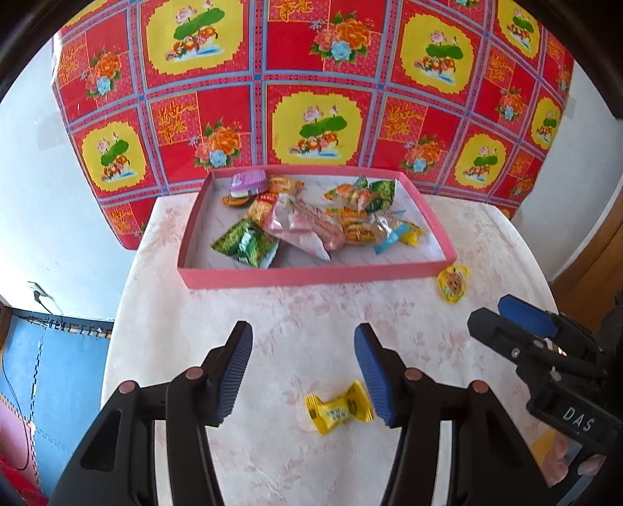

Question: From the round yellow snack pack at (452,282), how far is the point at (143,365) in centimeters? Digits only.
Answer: 30.9

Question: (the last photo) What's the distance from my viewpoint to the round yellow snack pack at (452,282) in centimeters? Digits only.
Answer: 21.5

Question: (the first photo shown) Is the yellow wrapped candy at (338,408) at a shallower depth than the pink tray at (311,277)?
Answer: yes

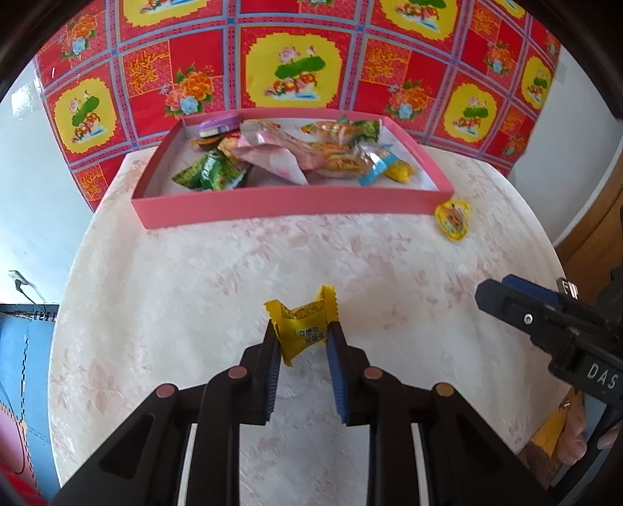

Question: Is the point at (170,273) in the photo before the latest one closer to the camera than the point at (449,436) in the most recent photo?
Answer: no

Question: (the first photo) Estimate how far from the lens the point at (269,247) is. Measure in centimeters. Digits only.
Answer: 21.4

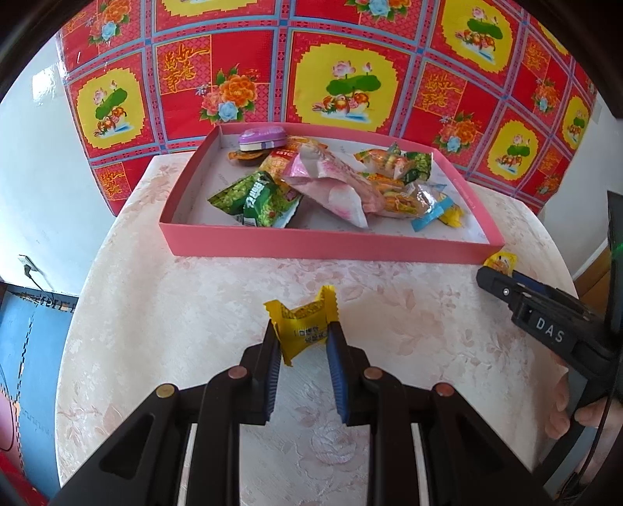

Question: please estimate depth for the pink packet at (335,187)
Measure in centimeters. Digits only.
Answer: 14.2

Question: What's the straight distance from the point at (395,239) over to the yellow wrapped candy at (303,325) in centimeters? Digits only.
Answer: 8.6

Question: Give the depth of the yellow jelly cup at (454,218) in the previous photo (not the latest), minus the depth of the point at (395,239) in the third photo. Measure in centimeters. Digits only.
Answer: 3.5

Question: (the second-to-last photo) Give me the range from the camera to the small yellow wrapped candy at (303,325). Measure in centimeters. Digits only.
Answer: 10.6

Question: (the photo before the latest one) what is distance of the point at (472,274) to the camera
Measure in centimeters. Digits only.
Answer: 17.1

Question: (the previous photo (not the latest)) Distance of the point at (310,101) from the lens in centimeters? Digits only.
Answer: 25.3

